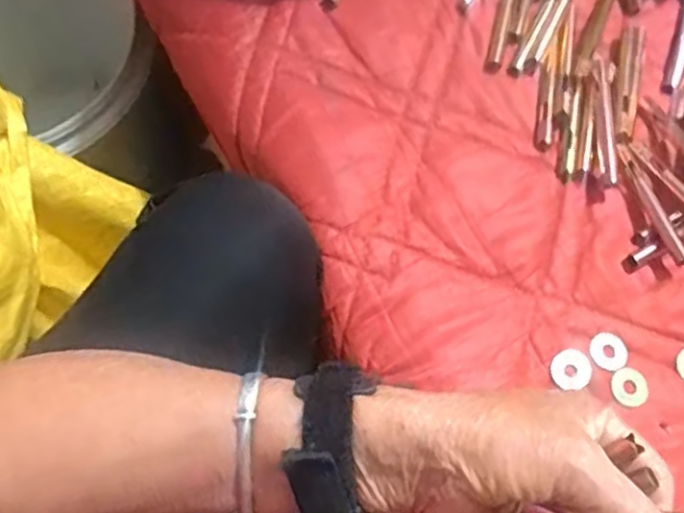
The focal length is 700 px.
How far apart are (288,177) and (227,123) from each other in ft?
0.207

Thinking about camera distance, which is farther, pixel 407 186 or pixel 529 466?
pixel 407 186

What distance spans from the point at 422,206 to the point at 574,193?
97 mm

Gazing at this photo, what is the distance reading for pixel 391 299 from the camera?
40.0 cm

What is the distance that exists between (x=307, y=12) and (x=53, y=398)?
292 millimetres

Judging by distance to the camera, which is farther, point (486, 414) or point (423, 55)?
point (423, 55)

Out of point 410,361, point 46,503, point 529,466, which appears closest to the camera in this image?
point 529,466

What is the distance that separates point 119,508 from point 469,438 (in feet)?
0.496

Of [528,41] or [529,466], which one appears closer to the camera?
[529,466]

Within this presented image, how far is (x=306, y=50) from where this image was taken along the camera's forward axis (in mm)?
458

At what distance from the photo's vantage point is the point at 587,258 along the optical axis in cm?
41.8

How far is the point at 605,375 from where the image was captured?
0.390 m

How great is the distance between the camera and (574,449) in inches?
10.40

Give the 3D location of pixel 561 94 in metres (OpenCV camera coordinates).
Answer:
(0.143, -0.105, 0.446)

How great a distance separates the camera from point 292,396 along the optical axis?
0.978 feet

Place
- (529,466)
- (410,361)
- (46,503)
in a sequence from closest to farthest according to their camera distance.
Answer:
(529,466), (46,503), (410,361)

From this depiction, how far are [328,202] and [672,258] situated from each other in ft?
0.689

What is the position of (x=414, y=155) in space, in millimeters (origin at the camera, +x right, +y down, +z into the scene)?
(46, -64, 439)

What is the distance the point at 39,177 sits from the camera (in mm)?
511

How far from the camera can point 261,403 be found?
29.7 centimetres

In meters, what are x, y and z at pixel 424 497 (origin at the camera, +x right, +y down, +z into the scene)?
(0.034, 0.100, 0.288)

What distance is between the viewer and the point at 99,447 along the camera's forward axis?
29.2 cm

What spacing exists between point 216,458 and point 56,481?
6.4 cm
